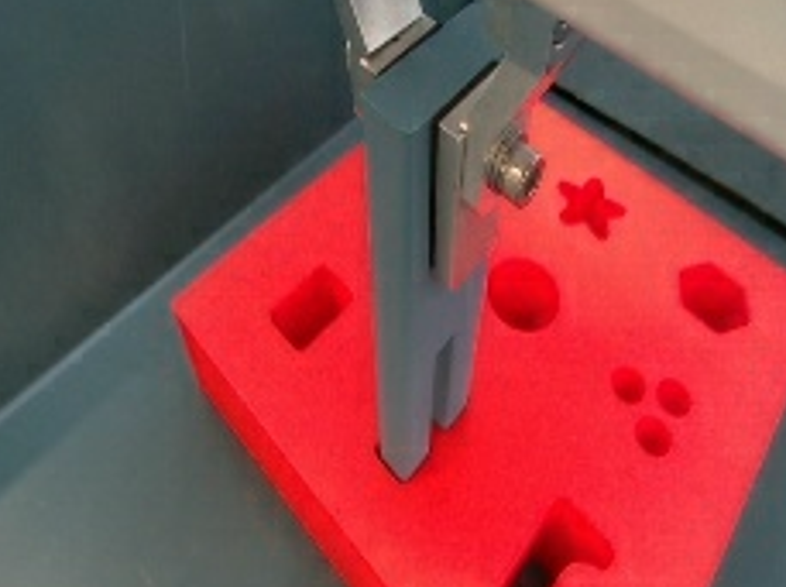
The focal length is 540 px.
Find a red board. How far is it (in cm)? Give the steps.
Location: (667, 344)
Opposite edges: (340, 573), (763, 256)
Apparent size = √((763 - 340)² + (573 - 256)²) = 529 px
Physical size ≈ 24.4 cm
Distance = focal length · physical size / apparent size = 540 · 24.4 / 529 = 24.9 cm
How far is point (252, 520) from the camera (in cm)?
25.4
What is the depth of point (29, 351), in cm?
27.6
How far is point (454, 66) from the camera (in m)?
0.123
